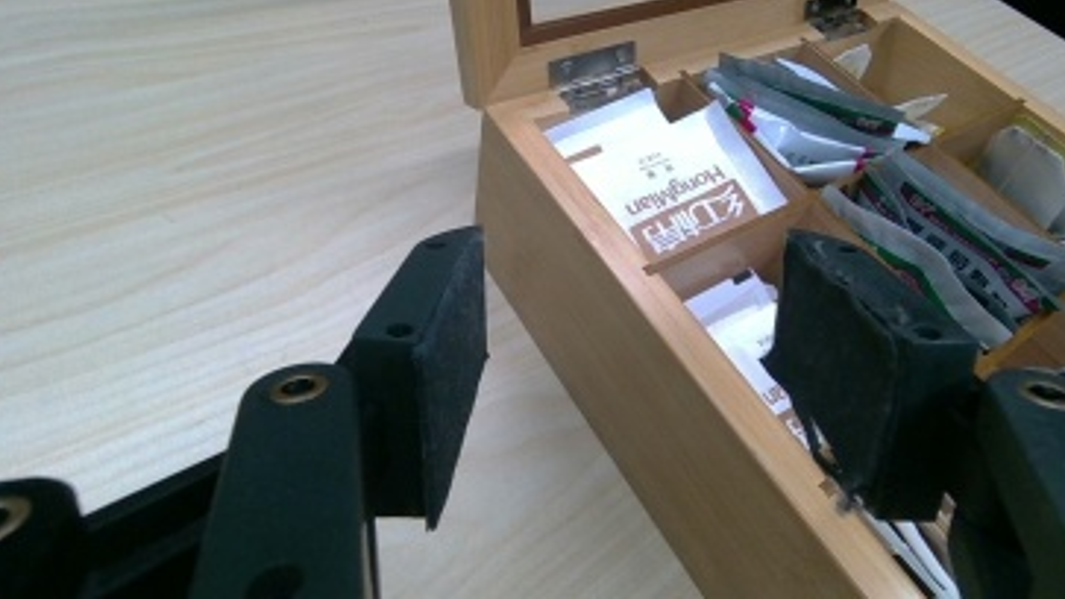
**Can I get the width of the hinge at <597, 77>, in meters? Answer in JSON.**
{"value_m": 0.020}

